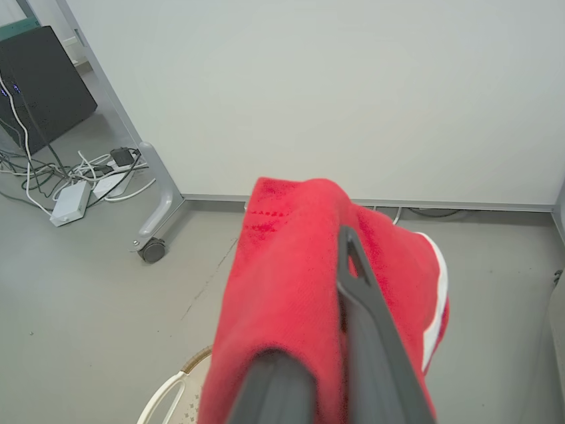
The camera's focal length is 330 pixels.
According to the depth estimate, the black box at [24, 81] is 172.8cm from the camera.
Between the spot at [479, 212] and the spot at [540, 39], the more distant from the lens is the spot at [479, 212].
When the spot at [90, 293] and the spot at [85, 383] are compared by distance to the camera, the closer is the spot at [85, 383].
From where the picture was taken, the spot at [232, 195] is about 89.0cm away.
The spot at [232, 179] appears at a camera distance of 84.8cm.
